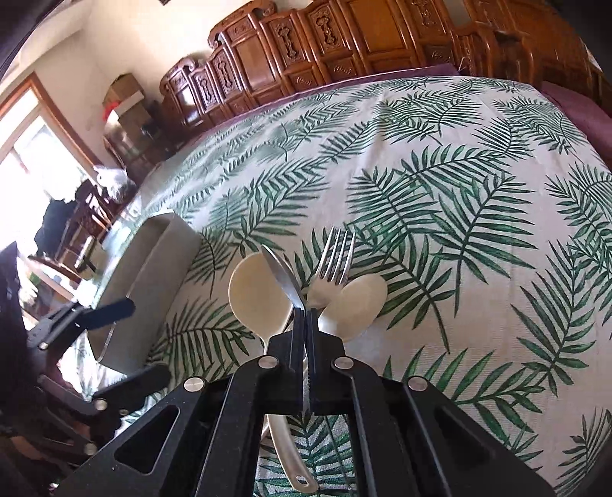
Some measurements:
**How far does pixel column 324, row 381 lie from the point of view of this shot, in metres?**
0.073

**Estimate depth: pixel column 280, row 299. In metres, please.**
0.160

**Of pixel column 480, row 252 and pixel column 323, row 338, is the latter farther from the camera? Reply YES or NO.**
NO

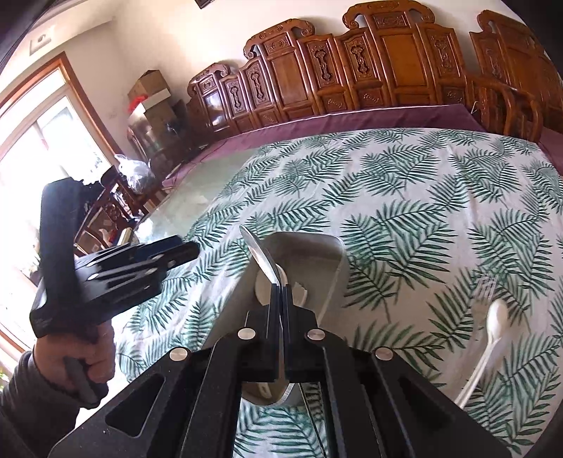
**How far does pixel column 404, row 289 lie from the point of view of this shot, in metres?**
0.226

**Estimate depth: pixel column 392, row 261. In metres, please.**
0.258

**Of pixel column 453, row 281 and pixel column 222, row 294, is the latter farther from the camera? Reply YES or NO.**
YES

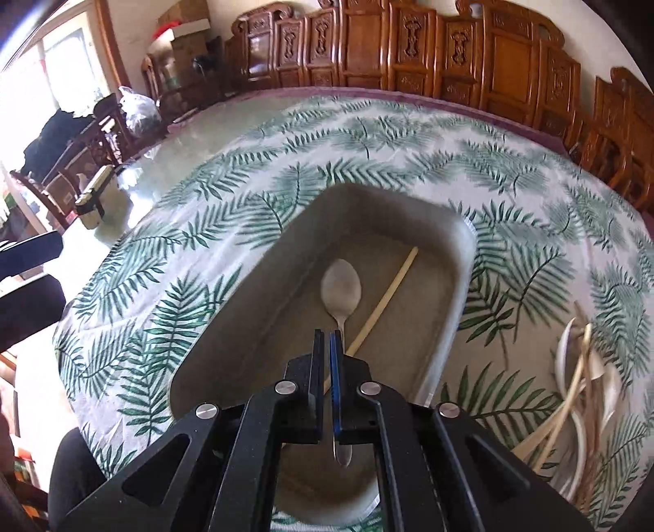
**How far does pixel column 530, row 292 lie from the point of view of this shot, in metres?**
0.172

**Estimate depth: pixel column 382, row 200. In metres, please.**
0.190

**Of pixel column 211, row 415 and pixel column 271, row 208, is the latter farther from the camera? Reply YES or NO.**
YES

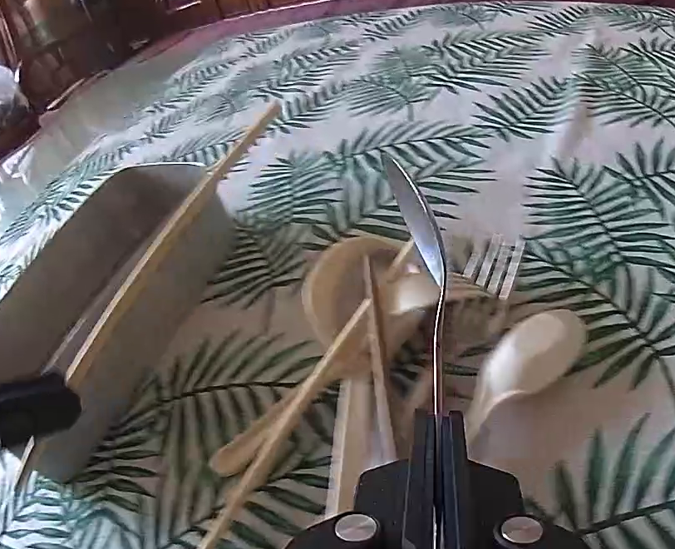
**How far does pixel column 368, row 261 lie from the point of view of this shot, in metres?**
0.240

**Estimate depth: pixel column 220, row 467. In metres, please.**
0.218

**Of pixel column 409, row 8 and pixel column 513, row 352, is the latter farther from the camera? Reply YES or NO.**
NO

